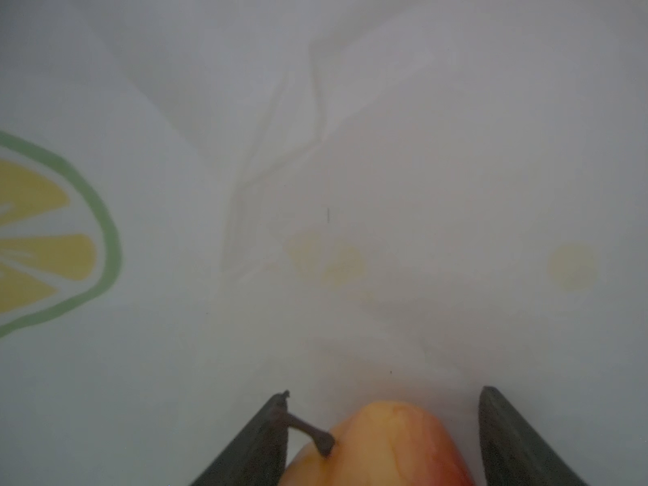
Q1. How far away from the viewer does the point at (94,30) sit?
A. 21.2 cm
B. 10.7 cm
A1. A. 21.2 cm

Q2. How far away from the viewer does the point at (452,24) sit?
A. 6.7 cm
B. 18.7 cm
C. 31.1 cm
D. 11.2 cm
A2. D. 11.2 cm

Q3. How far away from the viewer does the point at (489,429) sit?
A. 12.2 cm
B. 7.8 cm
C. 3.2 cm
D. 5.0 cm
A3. B. 7.8 cm

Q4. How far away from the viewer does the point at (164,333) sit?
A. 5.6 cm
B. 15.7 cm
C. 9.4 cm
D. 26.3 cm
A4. B. 15.7 cm

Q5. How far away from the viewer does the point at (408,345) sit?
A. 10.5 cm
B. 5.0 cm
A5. A. 10.5 cm

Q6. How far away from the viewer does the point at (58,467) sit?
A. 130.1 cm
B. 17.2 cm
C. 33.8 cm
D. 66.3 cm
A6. B. 17.2 cm

